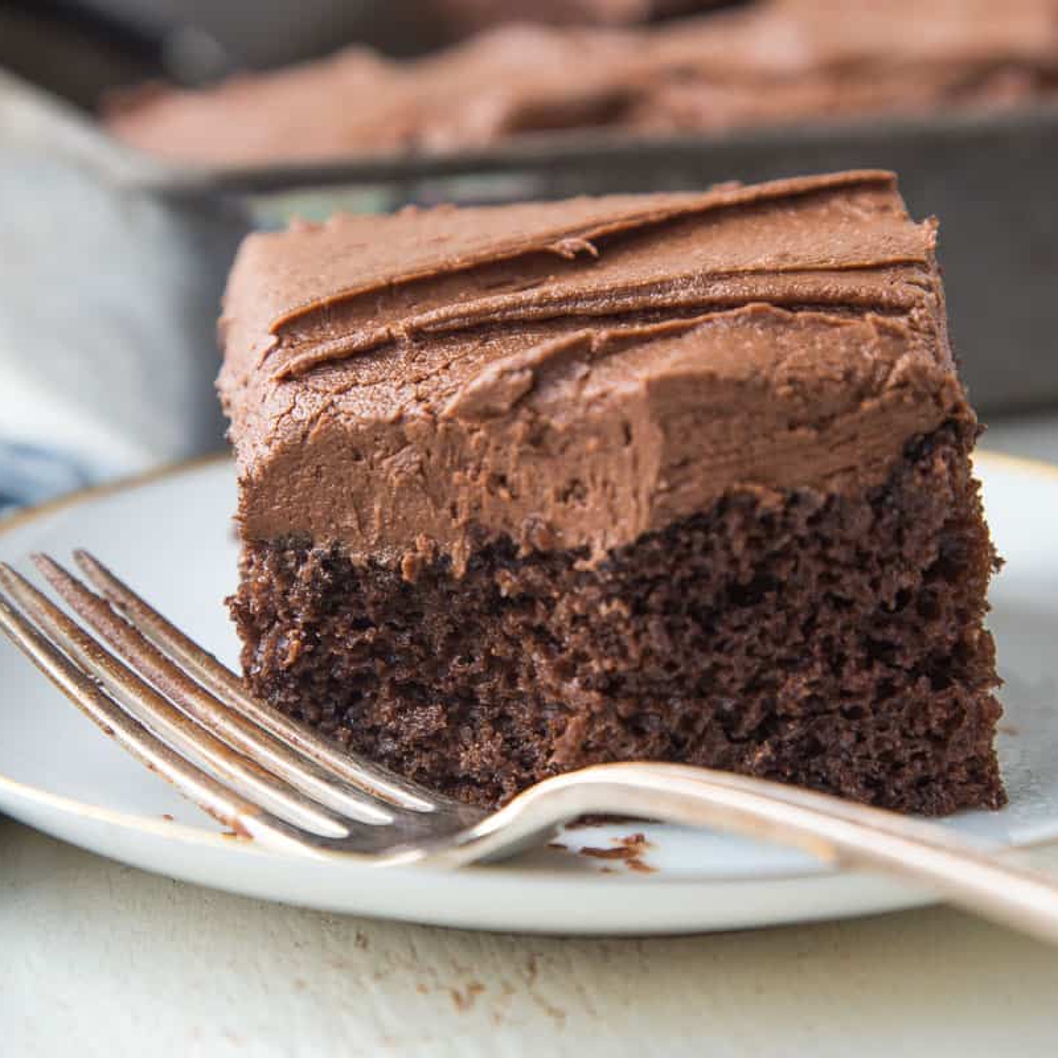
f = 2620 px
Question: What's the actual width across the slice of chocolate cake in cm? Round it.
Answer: Approx. 7cm

